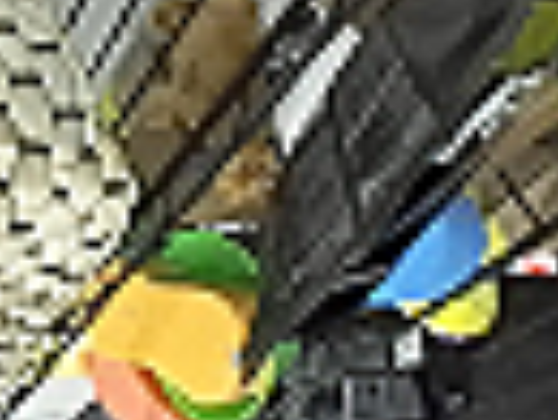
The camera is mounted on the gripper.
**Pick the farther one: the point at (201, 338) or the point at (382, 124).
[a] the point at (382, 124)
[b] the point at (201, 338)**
[b] the point at (201, 338)

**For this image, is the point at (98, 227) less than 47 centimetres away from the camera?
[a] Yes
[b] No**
[a] Yes

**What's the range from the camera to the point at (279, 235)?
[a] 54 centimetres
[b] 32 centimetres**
[a] 54 centimetres

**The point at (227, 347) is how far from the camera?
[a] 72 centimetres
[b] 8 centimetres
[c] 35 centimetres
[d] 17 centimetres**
[a] 72 centimetres

